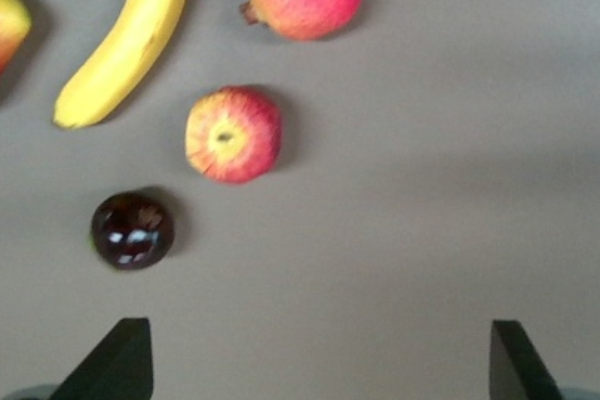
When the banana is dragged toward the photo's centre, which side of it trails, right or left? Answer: left
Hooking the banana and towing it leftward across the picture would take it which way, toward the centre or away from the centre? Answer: away from the centre
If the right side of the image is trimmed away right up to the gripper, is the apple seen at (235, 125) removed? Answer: no
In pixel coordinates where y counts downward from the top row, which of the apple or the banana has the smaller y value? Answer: the banana
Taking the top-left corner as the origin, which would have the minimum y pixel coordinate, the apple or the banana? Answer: the banana
